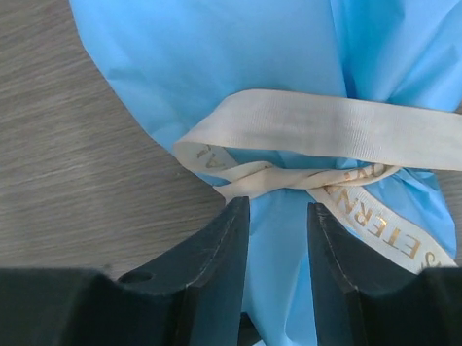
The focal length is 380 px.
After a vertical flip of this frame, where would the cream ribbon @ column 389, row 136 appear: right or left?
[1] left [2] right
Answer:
2
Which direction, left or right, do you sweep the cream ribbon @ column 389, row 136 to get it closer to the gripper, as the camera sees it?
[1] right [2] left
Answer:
2
